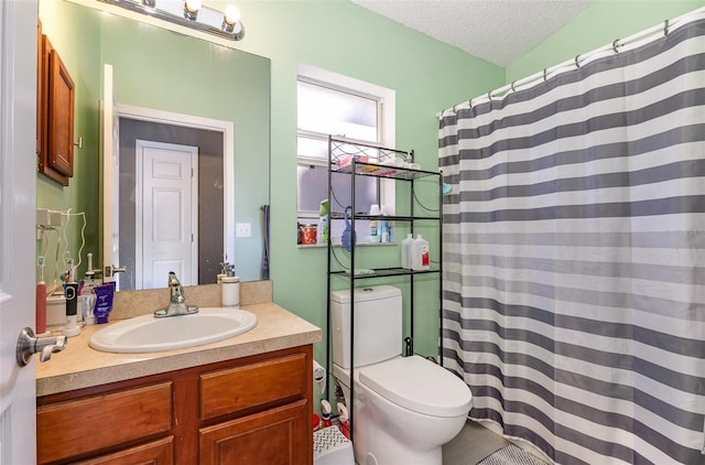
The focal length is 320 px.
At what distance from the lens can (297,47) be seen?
5.51 feet

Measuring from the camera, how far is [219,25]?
4.67 ft

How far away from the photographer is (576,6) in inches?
76.7

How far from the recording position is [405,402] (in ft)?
4.40

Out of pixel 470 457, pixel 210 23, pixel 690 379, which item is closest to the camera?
pixel 690 379

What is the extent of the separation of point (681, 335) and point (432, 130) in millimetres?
1590

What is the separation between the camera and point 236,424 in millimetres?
1001

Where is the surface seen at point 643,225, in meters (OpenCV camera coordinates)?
(1.17, -0.03, 1.30)

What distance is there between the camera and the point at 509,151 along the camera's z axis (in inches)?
69.5

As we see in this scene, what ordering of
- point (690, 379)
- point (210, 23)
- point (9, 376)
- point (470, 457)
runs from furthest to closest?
point (470, 457) > point (210, 23) > point (690, 379) > point (9, 376)

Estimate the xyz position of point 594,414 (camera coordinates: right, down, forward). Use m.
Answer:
(1.06, 0.80, 1.42)

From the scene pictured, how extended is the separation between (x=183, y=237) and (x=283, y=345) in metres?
0.71

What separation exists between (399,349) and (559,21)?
2.28m

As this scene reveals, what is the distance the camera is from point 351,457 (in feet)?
4.81

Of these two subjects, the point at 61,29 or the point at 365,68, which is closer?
the point at 61,29

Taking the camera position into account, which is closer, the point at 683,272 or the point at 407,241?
the point at 683,272

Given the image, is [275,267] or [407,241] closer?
[275,267]

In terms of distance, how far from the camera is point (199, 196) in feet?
4.79

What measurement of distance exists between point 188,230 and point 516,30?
7.61ft

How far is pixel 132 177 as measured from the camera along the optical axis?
1330mm

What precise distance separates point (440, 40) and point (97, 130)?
206cm

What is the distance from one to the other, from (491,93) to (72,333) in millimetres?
2169

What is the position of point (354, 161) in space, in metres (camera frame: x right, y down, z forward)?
(0.01, -0.35, 1.59)
